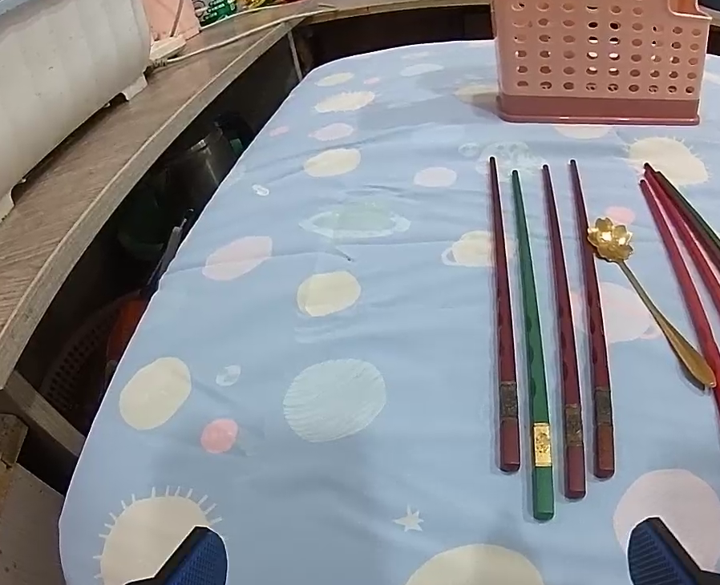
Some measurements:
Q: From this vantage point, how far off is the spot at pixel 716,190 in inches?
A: 10.8 inches
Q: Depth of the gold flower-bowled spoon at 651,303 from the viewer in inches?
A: 8.5 inches
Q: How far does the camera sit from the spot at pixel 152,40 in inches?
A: 27.1 inches
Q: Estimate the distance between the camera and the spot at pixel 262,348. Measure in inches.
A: 9.9 inches
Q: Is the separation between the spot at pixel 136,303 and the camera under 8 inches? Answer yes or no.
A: No
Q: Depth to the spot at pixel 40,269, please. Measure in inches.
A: 9.8 inches
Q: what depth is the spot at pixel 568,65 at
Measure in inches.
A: 13.4 inches
